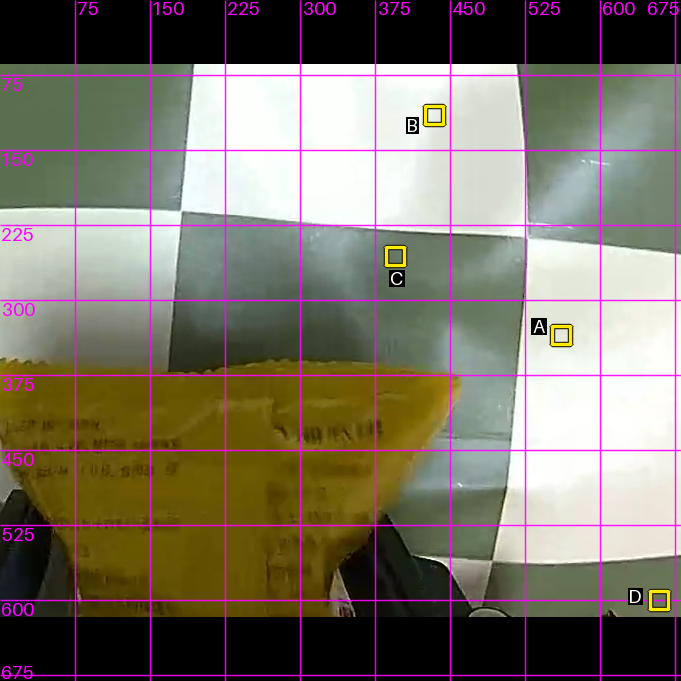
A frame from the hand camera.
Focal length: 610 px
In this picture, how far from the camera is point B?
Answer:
140 mm.
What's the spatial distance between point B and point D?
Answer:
139 mm.
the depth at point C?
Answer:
141 mm.
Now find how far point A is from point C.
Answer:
44 mm.
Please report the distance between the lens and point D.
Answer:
139 mm.
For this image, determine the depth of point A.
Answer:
139 mm.
